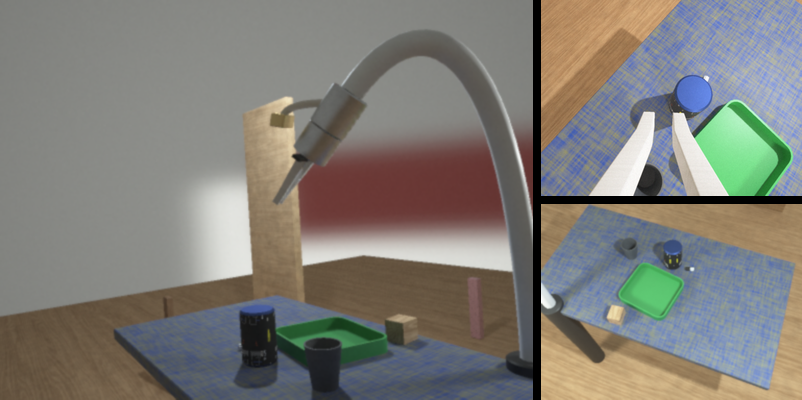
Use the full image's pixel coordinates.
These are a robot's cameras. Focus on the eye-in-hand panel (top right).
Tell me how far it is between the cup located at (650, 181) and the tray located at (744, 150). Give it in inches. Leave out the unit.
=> 9
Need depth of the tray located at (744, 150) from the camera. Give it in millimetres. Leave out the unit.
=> 466
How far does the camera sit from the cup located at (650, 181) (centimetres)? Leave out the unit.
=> 42
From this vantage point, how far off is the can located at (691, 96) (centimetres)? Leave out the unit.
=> 37
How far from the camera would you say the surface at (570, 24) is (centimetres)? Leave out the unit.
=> 126
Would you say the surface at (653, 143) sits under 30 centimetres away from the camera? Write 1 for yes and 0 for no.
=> 0
